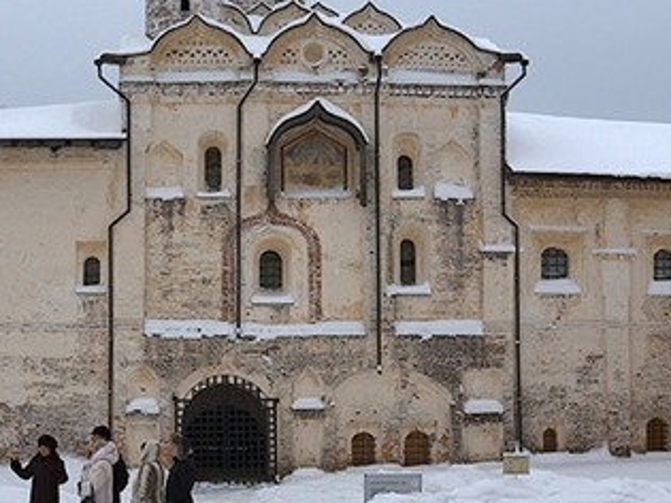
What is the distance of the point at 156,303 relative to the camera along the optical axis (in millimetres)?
27465

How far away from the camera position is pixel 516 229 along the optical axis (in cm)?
2805

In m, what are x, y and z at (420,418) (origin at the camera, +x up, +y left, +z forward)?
(-3.19, -1.64, 27.58)

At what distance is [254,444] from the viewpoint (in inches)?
1077

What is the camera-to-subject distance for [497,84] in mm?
28021

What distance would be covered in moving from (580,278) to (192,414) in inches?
319

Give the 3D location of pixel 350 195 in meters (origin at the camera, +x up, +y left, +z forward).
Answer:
(1.09, -0.29, 27.78)

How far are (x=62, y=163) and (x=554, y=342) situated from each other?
10.1 m

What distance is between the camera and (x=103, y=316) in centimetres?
2766

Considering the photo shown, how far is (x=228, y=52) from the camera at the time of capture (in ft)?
90.5

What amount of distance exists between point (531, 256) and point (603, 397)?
10.5 feet

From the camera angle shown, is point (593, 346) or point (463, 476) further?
point (593, 346)

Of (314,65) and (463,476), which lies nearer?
(463,476)

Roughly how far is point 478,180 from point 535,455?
5505mm

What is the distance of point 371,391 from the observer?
27.5 metres

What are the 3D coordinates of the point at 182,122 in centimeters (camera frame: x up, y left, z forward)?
(245, 287, 2773)

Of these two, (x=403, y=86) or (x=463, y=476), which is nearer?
(x=463, y=476)

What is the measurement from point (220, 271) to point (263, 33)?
553 centimetres

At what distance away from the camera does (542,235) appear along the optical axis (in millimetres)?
28873

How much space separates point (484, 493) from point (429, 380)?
10.2 meters

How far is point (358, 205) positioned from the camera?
90.8 feet
